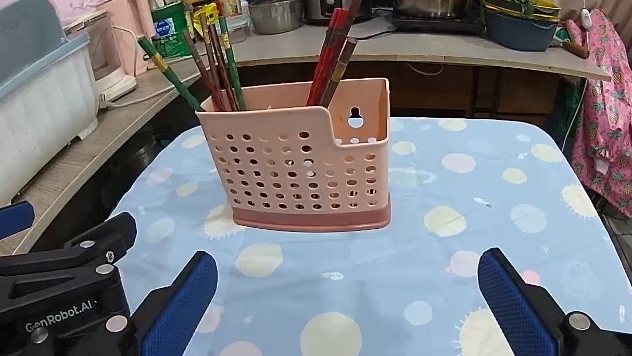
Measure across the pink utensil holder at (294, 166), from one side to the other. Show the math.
True size ~ 15.9 cm
Edge pixels: (291, 83), (300, 231)
Size in the image = sqrt((300 - 291)**2 + (231 - 83)**2) = 148 px
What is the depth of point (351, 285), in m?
0.29
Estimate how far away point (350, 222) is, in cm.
34.4
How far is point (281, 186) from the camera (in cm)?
32.2
